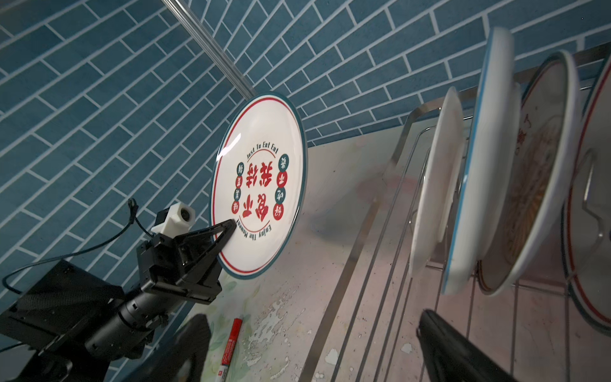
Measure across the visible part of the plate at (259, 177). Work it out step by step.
Actual span ≈ 19.1 cm
Edges: (247, 277), (269, 93)
Span in the image = √((269 − 247)² + (277 − 93)²) = 185 px
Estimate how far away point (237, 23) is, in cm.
56.7
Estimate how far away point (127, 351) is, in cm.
26.7
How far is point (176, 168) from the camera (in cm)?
63.1
